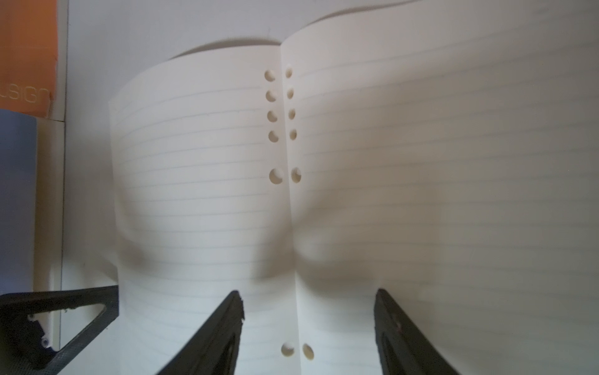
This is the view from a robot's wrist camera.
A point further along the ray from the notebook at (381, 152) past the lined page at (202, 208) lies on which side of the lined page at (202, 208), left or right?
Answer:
Left.
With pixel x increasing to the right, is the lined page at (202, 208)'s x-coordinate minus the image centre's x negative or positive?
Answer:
Negative.
